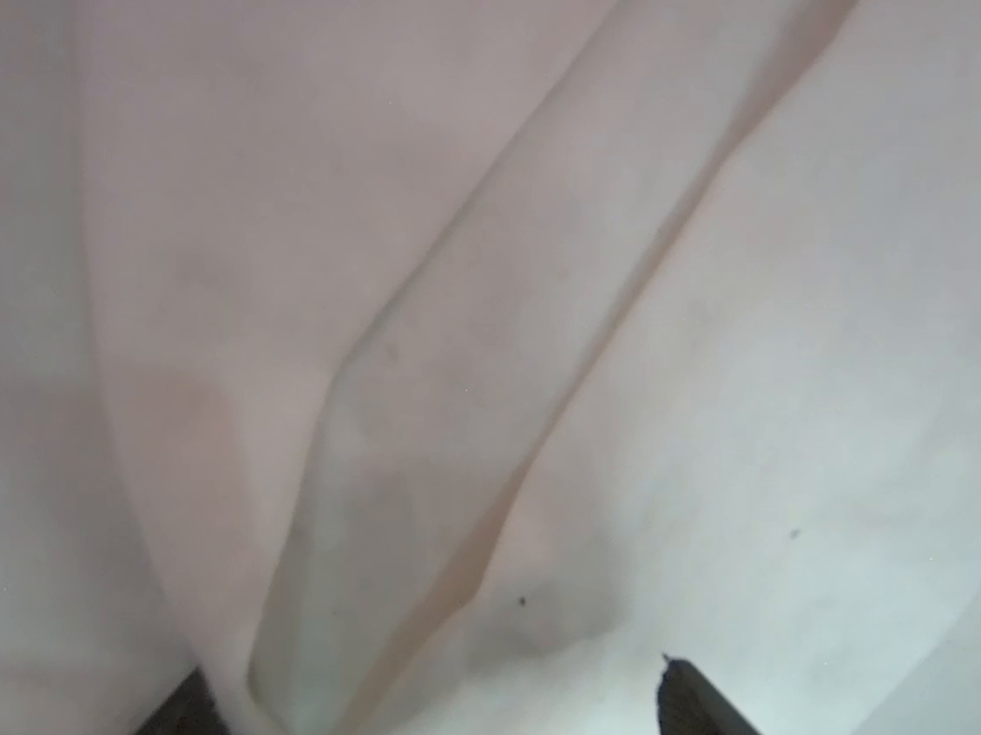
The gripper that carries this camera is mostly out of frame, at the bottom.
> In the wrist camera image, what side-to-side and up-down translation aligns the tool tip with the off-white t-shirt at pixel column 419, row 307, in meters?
left: 0.002, up: 0.057
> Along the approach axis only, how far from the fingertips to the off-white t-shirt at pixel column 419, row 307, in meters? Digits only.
0.018
